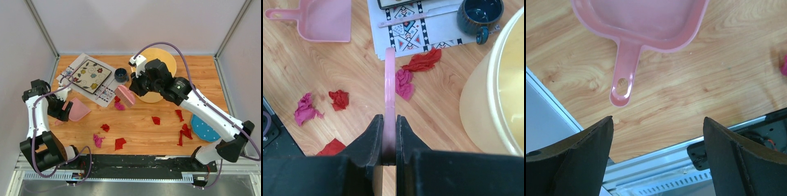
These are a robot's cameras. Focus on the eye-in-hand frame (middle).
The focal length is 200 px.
Q: What's the range from the camera to the spot at [504, 67]?
A: 409 millimetres.
Q: Tell me the distance between the spot at [339, 24] and the spot at [504, 67].
A: 390 millimetres.
Q: For this image, determine the depth of the spot at [410, 80].
A: 442 millimetres.
Q: The spot at [456, 58] — depth?
A: 442 millimetres.
Q: how far away is the spot at [462, 1] from the camera in this shot
A: 456 millimetres.
Q: From where this photo was taken, how far away is the spot at [425, 83]?
A: 441 millimetres.
